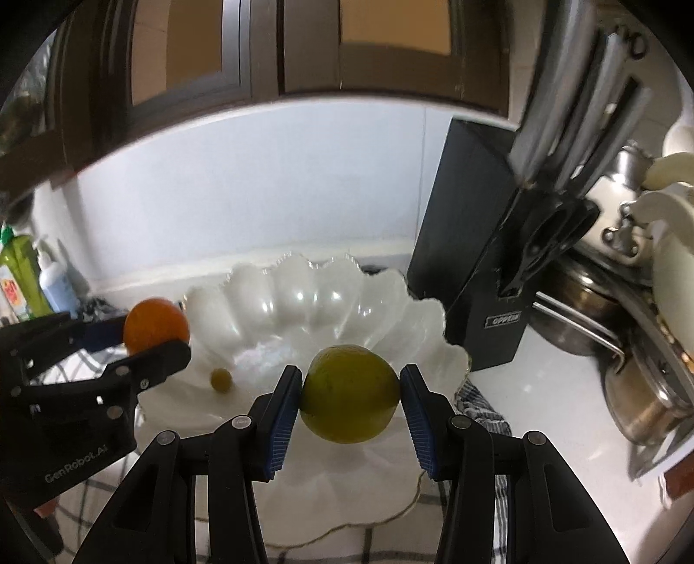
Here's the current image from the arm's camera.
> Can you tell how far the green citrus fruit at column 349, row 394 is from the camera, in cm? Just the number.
10.4
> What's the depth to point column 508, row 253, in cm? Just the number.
17.1
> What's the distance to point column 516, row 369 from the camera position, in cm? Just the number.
25.3
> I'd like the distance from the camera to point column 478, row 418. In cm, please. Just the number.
20.6
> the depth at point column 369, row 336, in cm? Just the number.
27.5
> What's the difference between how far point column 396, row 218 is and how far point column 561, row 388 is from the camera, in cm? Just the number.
12.3
